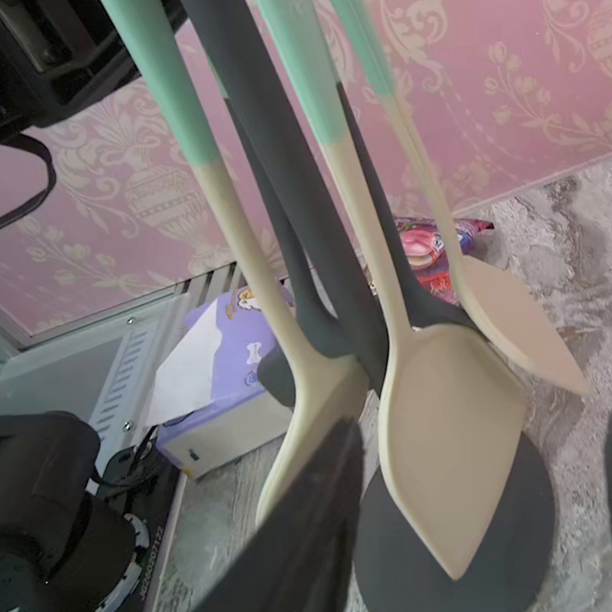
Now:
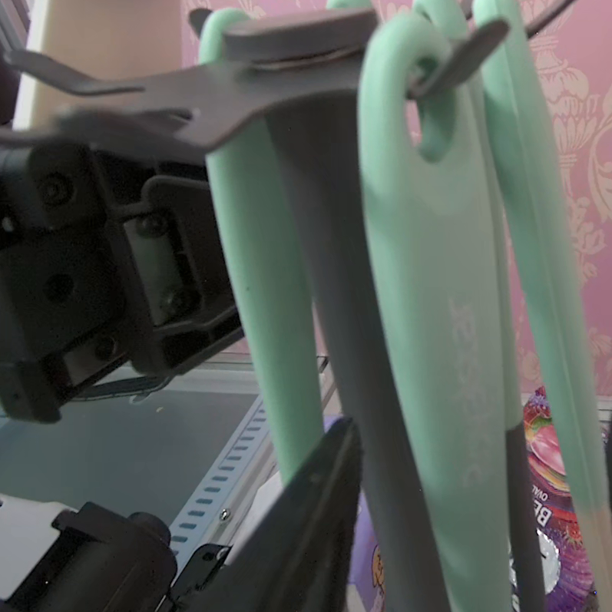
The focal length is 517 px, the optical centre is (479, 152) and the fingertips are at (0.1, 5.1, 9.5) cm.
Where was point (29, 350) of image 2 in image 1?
out of view
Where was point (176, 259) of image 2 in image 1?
[39, 26]
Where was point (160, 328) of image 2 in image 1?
[45, 74]
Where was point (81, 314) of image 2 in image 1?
out of view
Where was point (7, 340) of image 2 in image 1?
out of view
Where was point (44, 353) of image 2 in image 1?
out of view
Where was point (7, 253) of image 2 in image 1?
out of view
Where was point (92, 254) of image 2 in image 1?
out of view
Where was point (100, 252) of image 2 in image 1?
out of view
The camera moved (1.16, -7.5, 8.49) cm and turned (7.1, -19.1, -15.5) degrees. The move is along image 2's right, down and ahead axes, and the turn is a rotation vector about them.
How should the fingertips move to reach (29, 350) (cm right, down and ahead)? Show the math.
Match in image 1: out of view, so can't triangulate
Depth by eye ≈ 12.5 cm
Right of the camera ≈ -10.9 cm
Down from the camera ≈ 4.5 cm
Offset = (right, down, depth) - fingertips = (-10.9, 4.5, 12.5) - (0.1, 5.1, 9.5) = (-11.0, -0.6, 3.0) cm
Between the fingers? no
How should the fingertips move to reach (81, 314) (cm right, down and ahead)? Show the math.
Match in image 1: out of view, so can't triangulate
Depth by eye ≈ 13.5 cm
Right of the camera ≈ -10.4 cm
Down from the camera ≈ 4.0 cm
Offset = (right, down, depth) - fingertips = (-10.4, 4.0, 13.5) - (0.1, 5.1, 9.5) = (-10.5, -1.1, 4.0) cm
Between the fingers? no
